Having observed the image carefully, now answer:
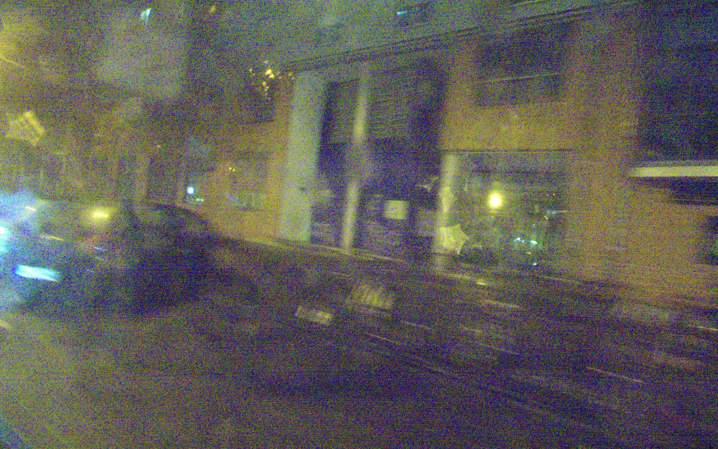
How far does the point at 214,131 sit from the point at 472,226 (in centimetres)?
1340

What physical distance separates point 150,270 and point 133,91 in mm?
2849

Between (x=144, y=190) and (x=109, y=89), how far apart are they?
20.6 m

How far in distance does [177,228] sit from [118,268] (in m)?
1.37

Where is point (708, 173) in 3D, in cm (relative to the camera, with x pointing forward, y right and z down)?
(783, 739, -125)

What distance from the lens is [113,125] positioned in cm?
2323

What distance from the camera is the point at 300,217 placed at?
1640 cm

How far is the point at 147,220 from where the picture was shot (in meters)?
5.24

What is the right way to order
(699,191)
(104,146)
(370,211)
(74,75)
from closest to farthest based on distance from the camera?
(74,75) → (699,191) → (370,211) → (104,146)

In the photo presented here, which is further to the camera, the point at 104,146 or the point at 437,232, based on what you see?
the point at 104,146

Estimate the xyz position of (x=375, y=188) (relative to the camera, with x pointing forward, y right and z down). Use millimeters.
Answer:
(13630, 537, -1623)

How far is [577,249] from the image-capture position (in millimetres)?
9465

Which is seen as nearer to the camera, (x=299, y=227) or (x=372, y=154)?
(x=372, y=154)

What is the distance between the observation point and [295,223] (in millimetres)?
16135

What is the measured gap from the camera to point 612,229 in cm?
915

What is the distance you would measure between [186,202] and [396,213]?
1203 cm

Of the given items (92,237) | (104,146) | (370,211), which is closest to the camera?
(92,237)

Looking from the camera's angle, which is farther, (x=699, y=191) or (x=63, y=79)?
(x=699, y=191)

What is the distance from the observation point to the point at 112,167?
23092 millimetres

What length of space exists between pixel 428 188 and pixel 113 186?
20393 mm

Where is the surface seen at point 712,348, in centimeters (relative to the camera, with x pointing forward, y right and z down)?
(309, 295, 91)

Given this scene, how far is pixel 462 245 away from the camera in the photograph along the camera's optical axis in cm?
1499

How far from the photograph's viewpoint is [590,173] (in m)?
9.45
